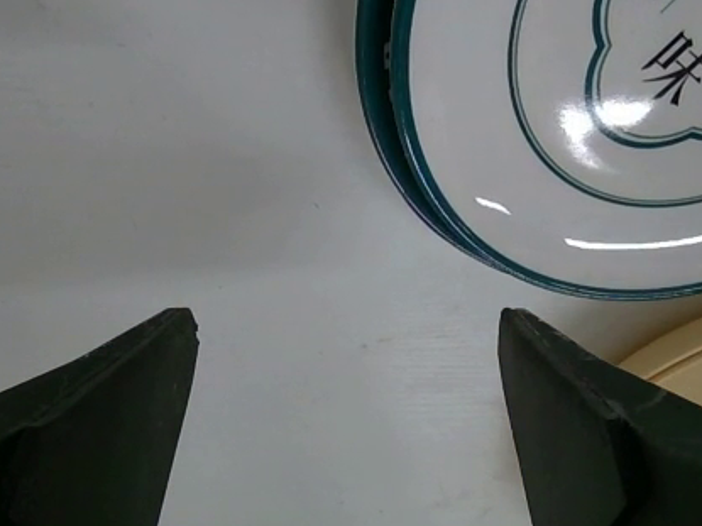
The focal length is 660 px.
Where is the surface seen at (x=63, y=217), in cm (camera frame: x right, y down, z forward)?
(-9.4, -1.5, 21.8)

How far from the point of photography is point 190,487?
0.322 metres

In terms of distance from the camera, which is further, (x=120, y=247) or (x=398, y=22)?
(x=120, y=247)

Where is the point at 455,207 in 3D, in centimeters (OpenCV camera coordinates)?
(3.2, -1.7, 20.0)

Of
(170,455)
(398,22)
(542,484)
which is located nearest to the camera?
(542,484)

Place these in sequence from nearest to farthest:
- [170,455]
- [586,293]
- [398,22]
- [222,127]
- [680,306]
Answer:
[170,455]
[398,22]
[222,127]
[586,293]
[680,306]

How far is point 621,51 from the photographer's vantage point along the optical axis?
0.593 feet

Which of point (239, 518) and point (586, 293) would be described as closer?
point (586, 293)

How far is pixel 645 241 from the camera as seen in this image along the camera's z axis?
0.717 ft

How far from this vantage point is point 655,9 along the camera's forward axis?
0.174 m

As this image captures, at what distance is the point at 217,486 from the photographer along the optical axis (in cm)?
32.3

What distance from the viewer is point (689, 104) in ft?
0.631

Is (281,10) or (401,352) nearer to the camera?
(281,10)

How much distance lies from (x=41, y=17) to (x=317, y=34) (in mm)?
74

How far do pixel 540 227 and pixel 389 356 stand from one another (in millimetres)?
90

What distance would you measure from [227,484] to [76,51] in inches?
8.55

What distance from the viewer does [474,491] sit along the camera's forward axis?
1.128ft

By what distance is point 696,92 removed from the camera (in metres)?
0.190

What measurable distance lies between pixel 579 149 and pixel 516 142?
21mm

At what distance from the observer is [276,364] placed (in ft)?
0.888

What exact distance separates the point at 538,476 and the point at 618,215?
12.4 centimetres

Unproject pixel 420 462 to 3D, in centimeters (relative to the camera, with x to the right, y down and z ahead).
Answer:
(3.4, 9.7, 32.3)

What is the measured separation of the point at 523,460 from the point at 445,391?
16.1 centimetres
